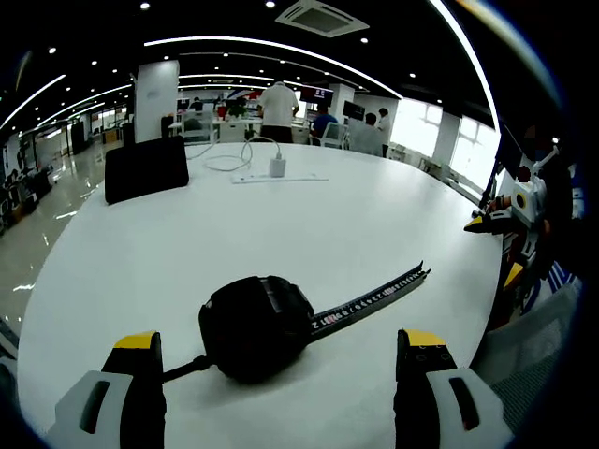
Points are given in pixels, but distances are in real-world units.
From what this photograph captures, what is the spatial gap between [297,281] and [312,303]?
3.7cm

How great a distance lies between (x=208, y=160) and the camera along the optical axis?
0.626 metres

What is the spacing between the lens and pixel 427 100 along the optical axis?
350.8 centimetres

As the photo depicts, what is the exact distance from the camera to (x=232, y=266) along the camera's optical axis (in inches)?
9.80

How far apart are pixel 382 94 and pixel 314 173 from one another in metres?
6.465

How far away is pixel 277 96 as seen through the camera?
2410 millimetres

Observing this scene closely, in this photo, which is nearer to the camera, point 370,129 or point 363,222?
point 363,222

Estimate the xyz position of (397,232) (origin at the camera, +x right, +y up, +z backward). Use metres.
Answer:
(0.238, 0.010, -0.390)

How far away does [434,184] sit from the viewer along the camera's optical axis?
1056mm

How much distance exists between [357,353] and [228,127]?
329.7cm

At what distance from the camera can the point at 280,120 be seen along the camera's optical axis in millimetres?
2620

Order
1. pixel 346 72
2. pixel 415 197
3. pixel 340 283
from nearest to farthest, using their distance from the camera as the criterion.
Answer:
1. pixel 340 283
2. pixel 415 197
3. pixel 346 72

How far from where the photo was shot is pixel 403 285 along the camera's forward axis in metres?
0.243

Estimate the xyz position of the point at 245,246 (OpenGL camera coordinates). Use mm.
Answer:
(-62, -14, -284)

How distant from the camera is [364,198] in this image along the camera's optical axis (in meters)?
0.518

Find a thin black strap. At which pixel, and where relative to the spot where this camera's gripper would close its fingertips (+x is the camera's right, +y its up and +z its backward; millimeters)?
[181, 370], offset (-99, -61, -13)

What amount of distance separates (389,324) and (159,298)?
0.895 ft
